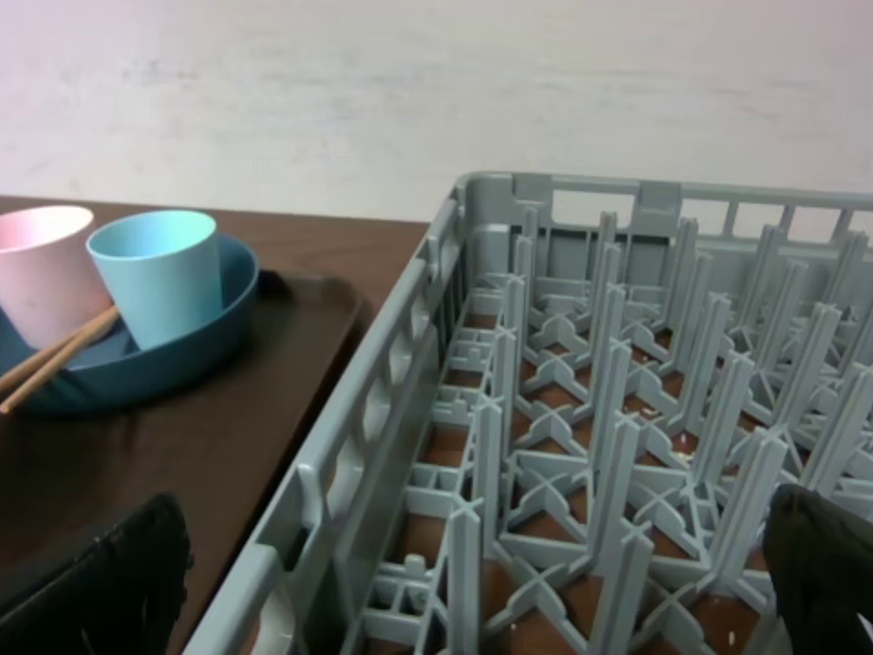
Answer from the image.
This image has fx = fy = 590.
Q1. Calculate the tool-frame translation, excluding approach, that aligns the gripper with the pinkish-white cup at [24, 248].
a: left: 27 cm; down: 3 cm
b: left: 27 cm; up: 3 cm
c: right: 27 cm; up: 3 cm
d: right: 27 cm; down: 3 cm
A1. a

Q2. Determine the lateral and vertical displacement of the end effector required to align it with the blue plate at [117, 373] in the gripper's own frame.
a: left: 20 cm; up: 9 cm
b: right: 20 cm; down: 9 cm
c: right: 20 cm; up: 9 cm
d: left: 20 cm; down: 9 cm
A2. d

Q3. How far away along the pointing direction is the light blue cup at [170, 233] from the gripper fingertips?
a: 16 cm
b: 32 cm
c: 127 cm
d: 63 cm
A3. b

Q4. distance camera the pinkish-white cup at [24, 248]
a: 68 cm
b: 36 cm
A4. b

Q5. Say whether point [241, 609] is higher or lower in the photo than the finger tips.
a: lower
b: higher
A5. a

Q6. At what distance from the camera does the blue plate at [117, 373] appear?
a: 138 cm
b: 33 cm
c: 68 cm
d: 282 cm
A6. b

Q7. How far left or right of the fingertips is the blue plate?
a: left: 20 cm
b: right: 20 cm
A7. a

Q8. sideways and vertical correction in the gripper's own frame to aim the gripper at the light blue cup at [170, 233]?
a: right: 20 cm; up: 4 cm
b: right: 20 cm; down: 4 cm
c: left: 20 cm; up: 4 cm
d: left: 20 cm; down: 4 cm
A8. d

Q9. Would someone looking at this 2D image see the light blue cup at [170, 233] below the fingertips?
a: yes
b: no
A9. b

